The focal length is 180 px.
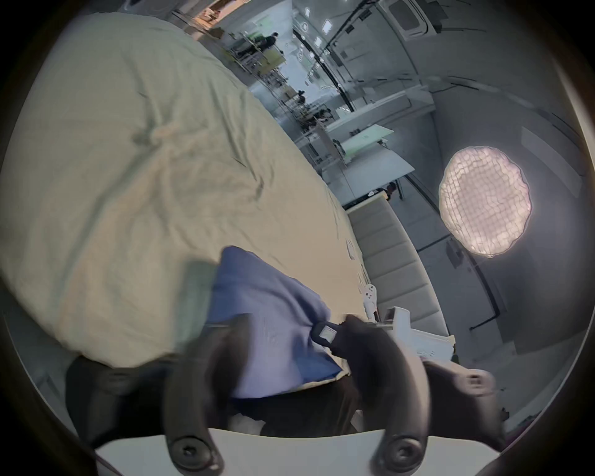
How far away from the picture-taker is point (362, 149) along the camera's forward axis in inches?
139.14

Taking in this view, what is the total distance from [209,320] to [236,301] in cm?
3.7

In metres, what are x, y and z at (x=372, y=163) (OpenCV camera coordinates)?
(1.574, -1.597, 3.319)

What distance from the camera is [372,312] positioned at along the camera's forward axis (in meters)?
0.768

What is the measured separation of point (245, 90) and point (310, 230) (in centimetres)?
78.1

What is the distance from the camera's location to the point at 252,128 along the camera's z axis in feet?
1.573

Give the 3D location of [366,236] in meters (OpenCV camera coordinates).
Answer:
(0.491, -0.015, 1.198)

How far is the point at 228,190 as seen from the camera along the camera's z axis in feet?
0.880

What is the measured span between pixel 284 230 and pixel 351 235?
0.856 metres

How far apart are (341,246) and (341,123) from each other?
5912 millimetres

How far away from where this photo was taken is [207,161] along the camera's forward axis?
0.248 m

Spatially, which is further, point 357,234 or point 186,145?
point 357,234

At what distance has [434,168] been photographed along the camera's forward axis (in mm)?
6131

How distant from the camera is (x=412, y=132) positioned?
220.78 inches

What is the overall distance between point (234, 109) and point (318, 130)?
287.9cm

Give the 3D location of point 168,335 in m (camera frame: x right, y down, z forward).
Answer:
(-0.107, 0.080, 0.106)

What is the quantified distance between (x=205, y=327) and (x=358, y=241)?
3.951 ft

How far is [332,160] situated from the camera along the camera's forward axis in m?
3.739

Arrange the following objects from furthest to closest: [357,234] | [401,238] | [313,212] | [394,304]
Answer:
1. [357,234]
2. [401,238]
3. [394,304]
4. [313,212]

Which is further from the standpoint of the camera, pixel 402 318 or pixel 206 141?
pixel 206 141

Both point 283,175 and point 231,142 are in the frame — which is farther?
point 283,175

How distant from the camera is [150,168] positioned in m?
0.149

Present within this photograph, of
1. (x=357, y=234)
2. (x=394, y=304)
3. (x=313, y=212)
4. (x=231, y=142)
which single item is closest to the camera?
(x=231, y=142)
